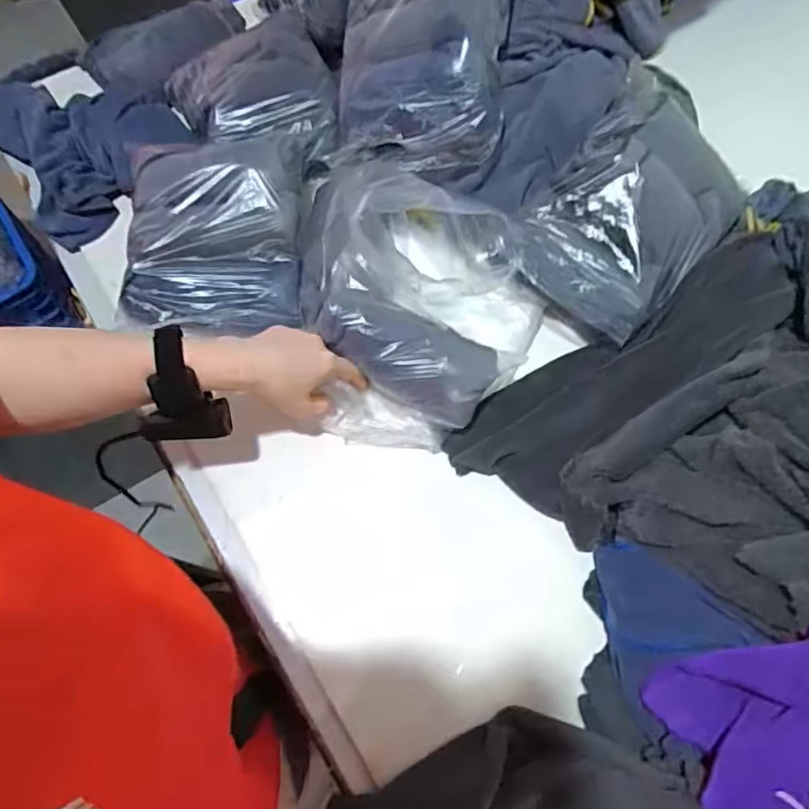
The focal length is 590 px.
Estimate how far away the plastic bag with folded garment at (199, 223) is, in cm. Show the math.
Edge pixels: (209, 142), (209, 334)
Real size ~ 19.8 cm
Size in the image = 334 - 142 = 192 px
Depth = focal length * real size / size in the image = 590 * 19.8 / 192 = 60.8 cm
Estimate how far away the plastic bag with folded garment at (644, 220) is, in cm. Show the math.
Edge pixels: (689, 94), (537, 294)
Real size ~ 25.4 cm
Size in the image = sqrt((689 - 537)**2 + (294 - 94)**2) = 251 px
Depth = focal length * real size / size in the image = 590 * 25.4 / 251 = 59.7 cm
